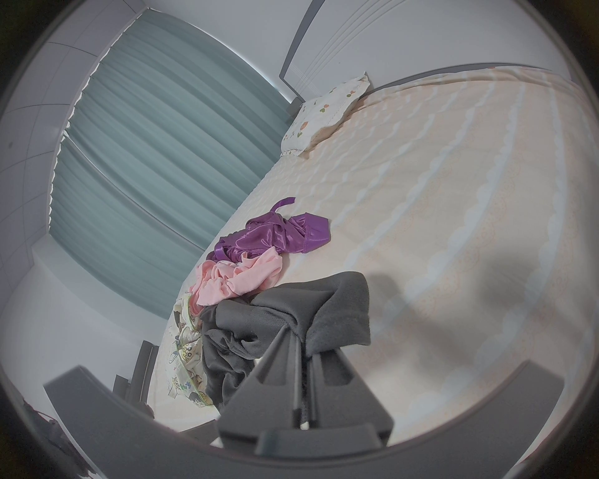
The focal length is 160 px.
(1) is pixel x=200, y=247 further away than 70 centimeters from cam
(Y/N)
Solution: Y
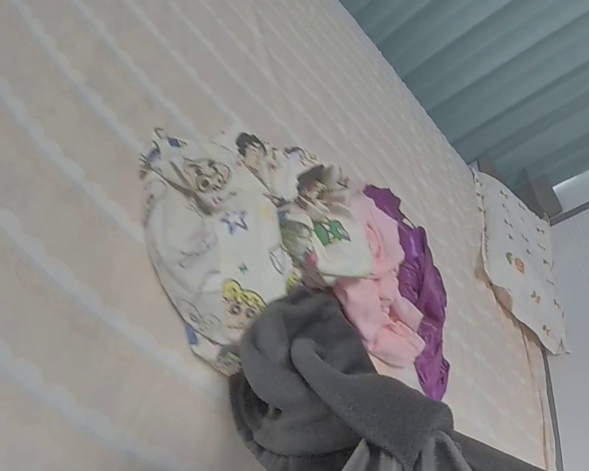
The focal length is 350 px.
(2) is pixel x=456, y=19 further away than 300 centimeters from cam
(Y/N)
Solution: N
